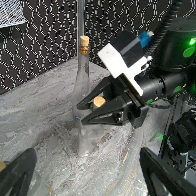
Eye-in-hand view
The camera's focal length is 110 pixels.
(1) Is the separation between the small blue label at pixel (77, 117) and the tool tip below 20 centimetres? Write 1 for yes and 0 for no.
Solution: 0
